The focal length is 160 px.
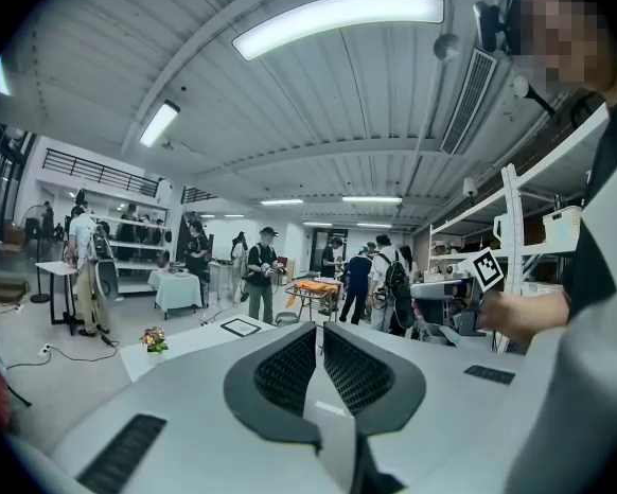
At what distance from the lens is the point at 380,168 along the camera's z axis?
251.2 centimetres

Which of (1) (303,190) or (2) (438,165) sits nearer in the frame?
(2) (438,165)

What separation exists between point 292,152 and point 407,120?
1.71 metres

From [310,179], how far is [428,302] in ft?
11.66

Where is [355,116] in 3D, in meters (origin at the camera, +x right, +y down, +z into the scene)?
(0.538, -1.538, 1.507)

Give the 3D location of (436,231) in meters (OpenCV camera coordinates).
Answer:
(1.990, -0.231, 2.077)

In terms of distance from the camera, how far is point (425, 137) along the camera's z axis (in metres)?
1.53

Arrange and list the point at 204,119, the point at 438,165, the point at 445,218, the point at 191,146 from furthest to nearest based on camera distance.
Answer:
the point at 445,218 > the point at 191,146 > the point at 438,165 > the point at 204,119

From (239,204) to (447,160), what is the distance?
530.2cm

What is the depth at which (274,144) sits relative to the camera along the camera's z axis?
7.451 ft

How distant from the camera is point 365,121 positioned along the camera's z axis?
1.55 metres

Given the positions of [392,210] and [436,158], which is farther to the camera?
[392,210]

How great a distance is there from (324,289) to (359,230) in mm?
3084

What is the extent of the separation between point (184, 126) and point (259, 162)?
1362 millimetres

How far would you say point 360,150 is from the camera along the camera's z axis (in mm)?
1894

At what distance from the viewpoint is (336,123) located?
1.69 m

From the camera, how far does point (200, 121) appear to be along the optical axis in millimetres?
1674

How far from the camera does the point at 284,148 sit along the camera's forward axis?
2.37 meters

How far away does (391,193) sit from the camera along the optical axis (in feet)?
11.34

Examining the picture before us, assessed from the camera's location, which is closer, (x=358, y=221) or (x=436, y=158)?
(x=436, y=158)

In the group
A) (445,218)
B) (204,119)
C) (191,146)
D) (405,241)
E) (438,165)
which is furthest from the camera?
(405,241)

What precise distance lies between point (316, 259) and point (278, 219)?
1634mm

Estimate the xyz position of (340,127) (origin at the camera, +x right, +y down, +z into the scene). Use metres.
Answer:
(0.405, -1.548, 1.753)
